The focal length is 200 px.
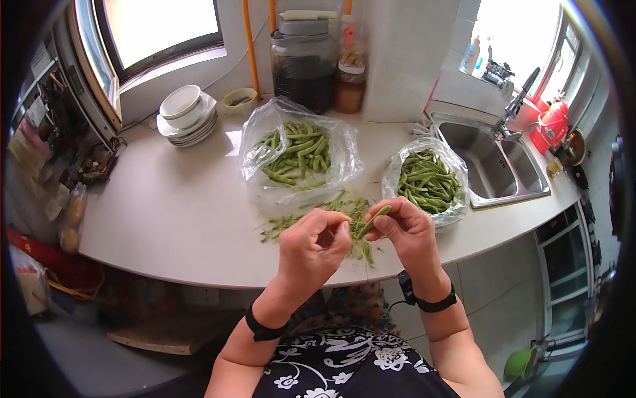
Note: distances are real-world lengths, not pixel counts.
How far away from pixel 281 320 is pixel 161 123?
0.588m

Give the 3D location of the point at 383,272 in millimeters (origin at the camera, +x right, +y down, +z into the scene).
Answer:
(126, 154, 347)

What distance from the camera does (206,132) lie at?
49.3 centimetres

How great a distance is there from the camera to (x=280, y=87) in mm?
474

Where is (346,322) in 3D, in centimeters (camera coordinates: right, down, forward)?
(8.0, 34.5, 45.0)

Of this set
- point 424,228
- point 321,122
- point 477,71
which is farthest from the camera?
point 477,71

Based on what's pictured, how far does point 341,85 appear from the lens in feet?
1.648

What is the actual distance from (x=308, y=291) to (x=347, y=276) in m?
0.160

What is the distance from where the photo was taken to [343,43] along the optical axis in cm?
44.8

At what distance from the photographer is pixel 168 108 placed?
42.2 centimetres

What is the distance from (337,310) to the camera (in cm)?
53.9

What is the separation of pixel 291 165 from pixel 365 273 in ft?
0.917

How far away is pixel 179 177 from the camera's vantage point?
500 millimetres

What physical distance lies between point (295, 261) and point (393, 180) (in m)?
0.263

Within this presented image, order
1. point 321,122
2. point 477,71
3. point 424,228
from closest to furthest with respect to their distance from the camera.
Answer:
point 424,228, point 321,122, point 477,71

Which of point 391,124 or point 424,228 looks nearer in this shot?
point 424,228

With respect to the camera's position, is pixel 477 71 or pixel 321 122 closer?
pixel 321 122

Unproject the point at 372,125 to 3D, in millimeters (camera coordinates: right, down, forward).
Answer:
(165, -191, 562)

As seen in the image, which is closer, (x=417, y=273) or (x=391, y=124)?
(x=417, y=273)

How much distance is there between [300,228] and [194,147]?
1.615 ft

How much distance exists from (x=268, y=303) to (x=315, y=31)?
52.5 cm

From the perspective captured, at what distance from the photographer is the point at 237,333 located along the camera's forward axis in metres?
0.230

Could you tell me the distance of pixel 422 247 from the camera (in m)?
0.221
